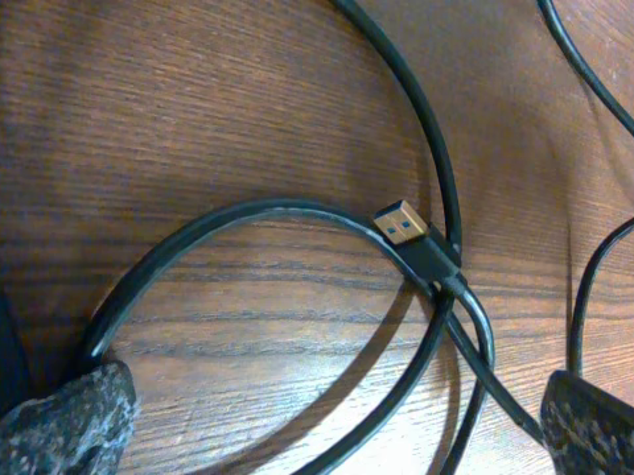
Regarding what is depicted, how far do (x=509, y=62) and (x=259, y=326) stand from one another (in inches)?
6.56

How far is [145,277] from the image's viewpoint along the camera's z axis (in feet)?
0.34

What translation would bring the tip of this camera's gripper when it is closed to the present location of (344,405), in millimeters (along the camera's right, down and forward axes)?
(3, 21, 44)

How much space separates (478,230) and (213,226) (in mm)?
116

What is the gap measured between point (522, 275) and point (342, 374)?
110 mm

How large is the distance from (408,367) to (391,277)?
3.2cm

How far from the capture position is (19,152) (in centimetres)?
9.4

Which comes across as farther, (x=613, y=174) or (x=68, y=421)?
(x=613, y=174)

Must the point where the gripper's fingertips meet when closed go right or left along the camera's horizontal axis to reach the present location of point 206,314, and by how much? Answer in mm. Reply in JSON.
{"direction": "left", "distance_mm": 35}

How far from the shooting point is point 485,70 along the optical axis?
0.18m

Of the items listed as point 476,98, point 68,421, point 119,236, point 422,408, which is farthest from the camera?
point 476,98

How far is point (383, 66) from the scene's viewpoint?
0.15 metres

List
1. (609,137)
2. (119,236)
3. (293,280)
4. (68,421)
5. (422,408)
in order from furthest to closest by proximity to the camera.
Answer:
1. (609,137)
2. (422,408)
3. (293,280)
4. (119,236)
5. (68,421)

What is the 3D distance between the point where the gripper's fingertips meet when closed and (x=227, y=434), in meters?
0.04

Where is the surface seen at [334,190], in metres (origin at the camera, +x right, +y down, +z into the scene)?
(0.006, -0.015, 0.138)

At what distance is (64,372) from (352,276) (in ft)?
0.27

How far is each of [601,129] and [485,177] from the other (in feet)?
0.41

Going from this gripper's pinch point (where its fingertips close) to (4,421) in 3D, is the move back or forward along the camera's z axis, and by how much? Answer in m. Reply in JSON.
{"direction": "back", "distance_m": 0.026}

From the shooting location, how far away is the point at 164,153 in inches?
4.33

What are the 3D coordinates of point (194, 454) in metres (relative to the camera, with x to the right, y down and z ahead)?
(-0.032, 0.056, 0.113)

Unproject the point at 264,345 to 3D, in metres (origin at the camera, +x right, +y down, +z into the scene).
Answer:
(-0.015, 0.031, 0.124)

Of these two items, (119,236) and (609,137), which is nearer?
(119,236)

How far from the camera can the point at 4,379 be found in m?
0.08

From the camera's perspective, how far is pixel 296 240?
130mm

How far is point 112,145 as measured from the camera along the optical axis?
104 mm

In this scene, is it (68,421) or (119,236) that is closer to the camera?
(68,421)

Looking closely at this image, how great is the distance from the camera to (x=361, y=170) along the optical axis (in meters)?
0.14
